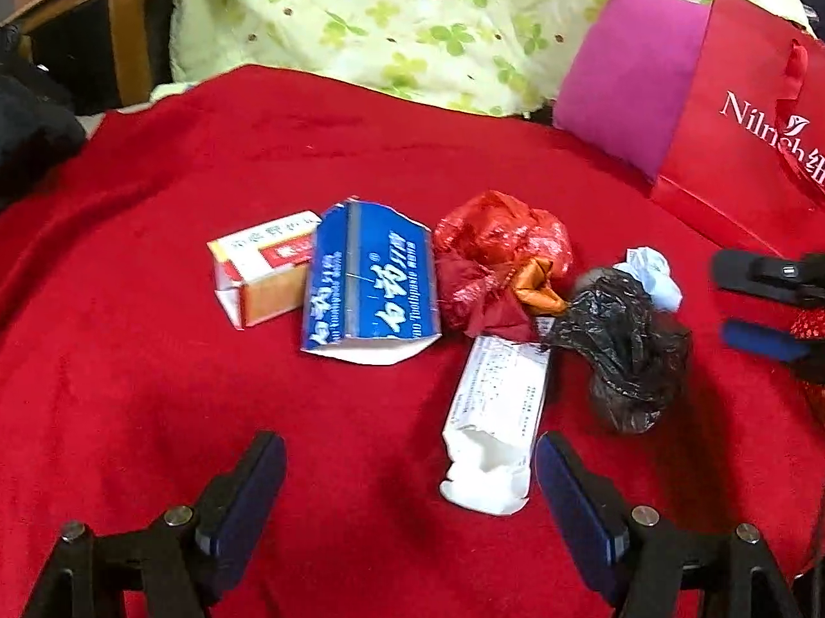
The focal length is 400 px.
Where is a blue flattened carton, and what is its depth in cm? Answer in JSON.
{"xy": [367, 283], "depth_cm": 20.9}
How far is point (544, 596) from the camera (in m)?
0.15
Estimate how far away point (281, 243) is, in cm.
24.6
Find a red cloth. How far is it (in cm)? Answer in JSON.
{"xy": [87, 374], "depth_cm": 20.4}
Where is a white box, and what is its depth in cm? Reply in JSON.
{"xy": [499, 424], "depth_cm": 17.3}
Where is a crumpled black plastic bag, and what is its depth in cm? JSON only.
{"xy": [628, 347], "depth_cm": 17.7}
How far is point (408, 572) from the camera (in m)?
0.15
